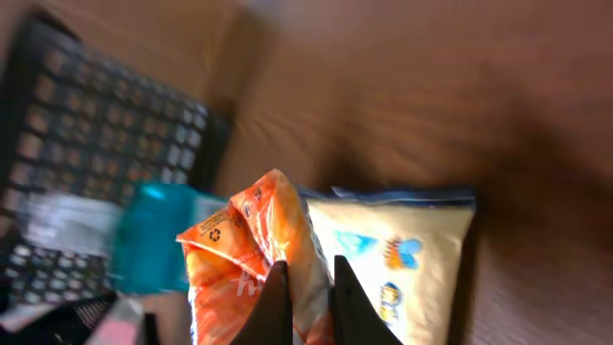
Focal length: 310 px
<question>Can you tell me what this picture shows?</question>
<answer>It shows dark gripper fingers in front of some colourful packets on a brown surface, with a black mesh-like container off to the left.</answer>
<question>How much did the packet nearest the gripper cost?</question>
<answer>Can't tell from the photo.</answer>
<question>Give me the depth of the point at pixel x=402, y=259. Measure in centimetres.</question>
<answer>15.1 centimetres.</answer>
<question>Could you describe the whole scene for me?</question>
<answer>A gripper with dark tips reaches in from the bottom, over an orange packet and a cream one with blue and orange cartoon-like prints. A blurry teal item lies to their left, near a black container with a grid of holes. Everything is on a brown surface that is mostly bare on the right.</answer>
